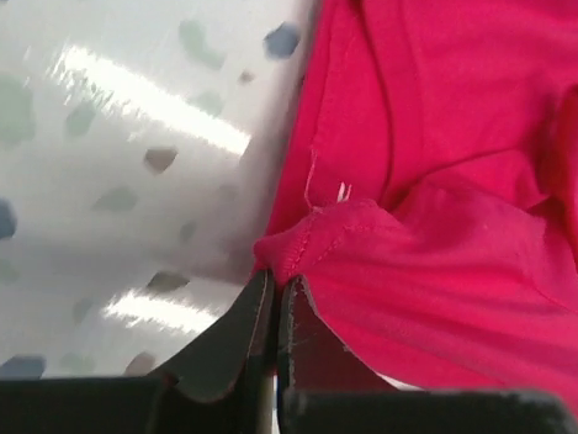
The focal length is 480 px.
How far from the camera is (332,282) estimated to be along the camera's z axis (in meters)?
0.192

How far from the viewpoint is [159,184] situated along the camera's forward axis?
167mm

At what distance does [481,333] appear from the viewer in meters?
0.236

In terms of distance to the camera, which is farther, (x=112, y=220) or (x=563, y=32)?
(x=563, y=32)

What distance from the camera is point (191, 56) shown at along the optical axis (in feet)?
0.536

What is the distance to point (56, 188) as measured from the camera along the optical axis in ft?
0.492

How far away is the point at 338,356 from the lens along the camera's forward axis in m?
0.084

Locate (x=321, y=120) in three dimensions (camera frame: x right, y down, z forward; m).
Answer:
(0.013, -0.039, 0.190)

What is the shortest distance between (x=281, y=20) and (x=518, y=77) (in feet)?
0.450

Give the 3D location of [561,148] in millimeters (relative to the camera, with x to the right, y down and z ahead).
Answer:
(147, -37, 251)

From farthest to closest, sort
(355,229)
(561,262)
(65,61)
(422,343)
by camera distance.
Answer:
(561,262) > (422,343) > (355,229) > (65,61)

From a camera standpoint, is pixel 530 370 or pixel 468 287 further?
pixel 530 370

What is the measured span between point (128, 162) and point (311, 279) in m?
0.080

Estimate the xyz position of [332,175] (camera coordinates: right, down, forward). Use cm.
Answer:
(1.8, -1.7, 19.9)

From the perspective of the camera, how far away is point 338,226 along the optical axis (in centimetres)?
18.1

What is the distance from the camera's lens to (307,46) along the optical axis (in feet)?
0.609

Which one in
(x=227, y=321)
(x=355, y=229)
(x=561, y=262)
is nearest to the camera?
(x=227, y=321)

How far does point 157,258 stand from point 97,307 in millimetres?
25

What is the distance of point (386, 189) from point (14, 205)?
144 millimetres

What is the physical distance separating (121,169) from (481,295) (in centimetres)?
17.4

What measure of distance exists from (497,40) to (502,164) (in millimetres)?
62

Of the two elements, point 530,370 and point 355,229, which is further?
point 530,370

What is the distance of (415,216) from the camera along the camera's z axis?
0.214 meters
